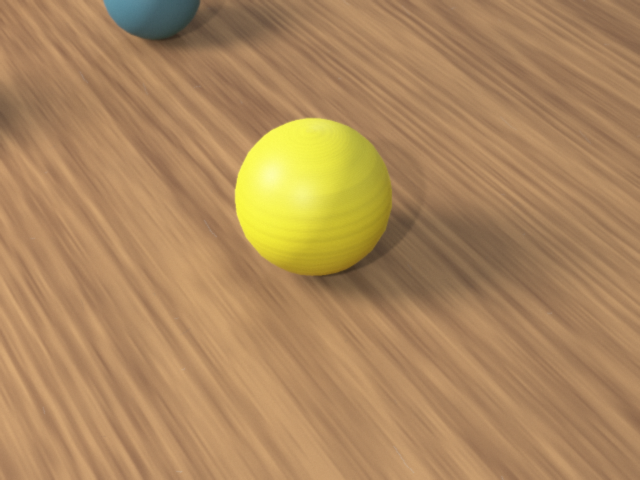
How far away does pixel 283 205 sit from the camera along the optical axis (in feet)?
1.632

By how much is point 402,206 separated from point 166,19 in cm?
20.0

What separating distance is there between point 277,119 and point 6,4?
227 mm

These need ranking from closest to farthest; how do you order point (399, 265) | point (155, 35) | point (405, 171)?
point (399, 265) < point (405, 171) < point (155, 35)

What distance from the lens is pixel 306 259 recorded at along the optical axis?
1.666 feet

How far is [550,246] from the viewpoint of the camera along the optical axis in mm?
548

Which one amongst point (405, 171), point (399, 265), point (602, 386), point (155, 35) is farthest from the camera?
point (155, 35)

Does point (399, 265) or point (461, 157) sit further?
point (461, 157)

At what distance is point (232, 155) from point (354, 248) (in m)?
0.132

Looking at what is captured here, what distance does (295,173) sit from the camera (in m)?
0.497

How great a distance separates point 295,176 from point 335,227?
0.086 ft

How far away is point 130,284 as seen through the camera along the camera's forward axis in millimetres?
540

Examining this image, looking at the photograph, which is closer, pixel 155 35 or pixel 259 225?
pixel 259 225

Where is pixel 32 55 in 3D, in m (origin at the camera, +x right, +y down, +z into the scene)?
(-0.165, -0.106, 0.712)

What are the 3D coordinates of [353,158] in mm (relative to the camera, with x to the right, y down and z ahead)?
(14, -33, 503)

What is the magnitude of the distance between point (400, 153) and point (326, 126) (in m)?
0.108

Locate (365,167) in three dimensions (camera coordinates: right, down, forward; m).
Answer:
(0.019, -0.030, 0.505)

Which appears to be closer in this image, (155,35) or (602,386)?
(602,386)

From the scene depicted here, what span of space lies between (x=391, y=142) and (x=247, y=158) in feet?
0.404

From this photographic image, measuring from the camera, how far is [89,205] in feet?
1.934

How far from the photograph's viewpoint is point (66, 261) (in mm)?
555

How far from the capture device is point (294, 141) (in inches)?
19.84

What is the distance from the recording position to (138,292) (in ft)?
1.756
